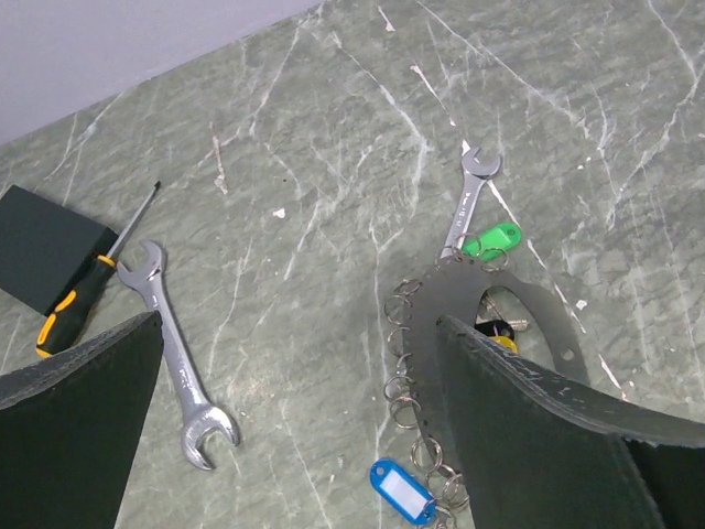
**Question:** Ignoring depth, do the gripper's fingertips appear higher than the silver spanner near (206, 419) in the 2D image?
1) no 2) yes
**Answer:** 2) yes

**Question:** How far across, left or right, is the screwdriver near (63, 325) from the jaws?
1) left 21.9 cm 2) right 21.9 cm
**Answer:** 1) left 21.9 cm

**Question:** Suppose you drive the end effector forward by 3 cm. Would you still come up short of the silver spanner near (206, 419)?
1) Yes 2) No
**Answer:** 1) Yes

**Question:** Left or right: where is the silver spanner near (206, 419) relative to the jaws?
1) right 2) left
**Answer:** 2) left

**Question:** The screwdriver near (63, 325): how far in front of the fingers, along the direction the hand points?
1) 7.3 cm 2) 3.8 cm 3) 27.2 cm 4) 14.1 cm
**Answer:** 4) 14.1 cm

